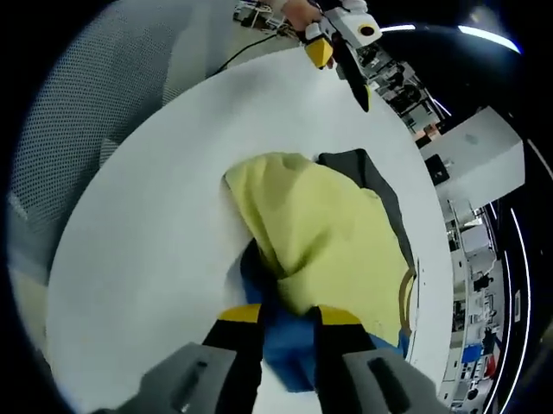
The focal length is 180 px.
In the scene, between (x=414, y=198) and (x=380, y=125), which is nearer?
(x=414, y=198)

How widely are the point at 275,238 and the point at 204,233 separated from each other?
6.0 cm

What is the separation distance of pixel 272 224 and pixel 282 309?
72 mm

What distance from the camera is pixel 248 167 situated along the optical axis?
16.9 cm

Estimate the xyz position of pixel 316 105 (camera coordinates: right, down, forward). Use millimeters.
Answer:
(69, -258, 346)

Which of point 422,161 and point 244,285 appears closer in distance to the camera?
point 244,285

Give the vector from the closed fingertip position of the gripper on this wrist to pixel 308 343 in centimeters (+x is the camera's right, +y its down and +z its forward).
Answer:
(1.0, 5.7, 1.0)

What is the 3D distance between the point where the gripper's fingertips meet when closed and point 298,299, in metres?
0.007

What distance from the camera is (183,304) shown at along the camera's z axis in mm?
114

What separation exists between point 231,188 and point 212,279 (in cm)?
8.4

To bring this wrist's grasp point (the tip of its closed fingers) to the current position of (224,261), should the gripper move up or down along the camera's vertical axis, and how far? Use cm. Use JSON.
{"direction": "up", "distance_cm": 2.1}

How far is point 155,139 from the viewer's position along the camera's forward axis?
141mm

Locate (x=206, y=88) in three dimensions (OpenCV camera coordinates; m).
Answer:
(-0.120, -0.200, 0.201)

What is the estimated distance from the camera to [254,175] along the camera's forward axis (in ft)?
0.536

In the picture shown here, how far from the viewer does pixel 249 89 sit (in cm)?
24.9

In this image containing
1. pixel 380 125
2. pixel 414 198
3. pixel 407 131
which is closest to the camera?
pixel 414 198

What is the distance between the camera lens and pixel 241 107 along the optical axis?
221 millimetres

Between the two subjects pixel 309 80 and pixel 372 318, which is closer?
pixel 372 318

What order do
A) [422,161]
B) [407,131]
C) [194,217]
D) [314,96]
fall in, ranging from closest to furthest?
[194,217] → [314,96] → [422,161] → [407,131]

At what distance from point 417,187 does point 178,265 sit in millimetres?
774

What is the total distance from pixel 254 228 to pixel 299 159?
3.12 inches

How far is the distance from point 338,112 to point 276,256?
16.60 inches

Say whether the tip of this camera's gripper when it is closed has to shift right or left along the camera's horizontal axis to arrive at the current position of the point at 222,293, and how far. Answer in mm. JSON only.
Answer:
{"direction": "left", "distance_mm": 63}

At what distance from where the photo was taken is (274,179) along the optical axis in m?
0.159

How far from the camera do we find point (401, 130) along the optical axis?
952 mm

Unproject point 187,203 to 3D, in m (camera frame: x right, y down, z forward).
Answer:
(-0.086, -0.015, 0.143)

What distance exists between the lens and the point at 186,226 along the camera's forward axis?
136 millimetres
